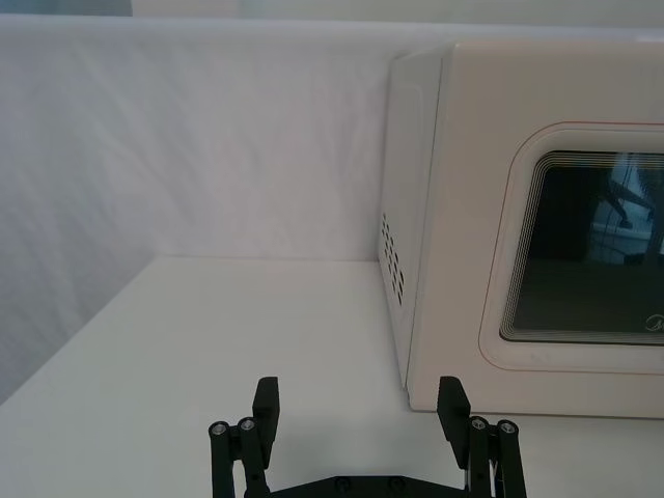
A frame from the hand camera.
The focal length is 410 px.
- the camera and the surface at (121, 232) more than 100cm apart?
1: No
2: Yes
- 1
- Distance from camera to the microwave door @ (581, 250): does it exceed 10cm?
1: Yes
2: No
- 1
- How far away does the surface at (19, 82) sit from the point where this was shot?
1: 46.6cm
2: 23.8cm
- 1
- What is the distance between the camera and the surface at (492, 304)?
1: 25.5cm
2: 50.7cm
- 1
